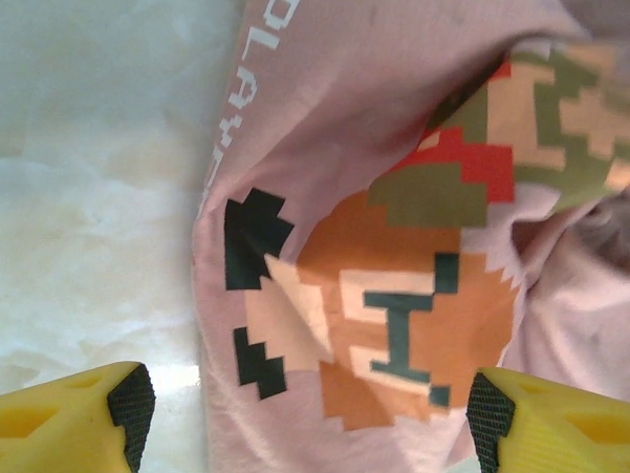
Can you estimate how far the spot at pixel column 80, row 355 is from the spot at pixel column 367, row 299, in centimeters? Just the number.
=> 10.8
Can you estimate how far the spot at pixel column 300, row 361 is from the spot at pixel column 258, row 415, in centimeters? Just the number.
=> 2.8
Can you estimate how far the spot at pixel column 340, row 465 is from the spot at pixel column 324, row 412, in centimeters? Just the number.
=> 2.7
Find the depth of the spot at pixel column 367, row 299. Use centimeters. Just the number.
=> 14.3
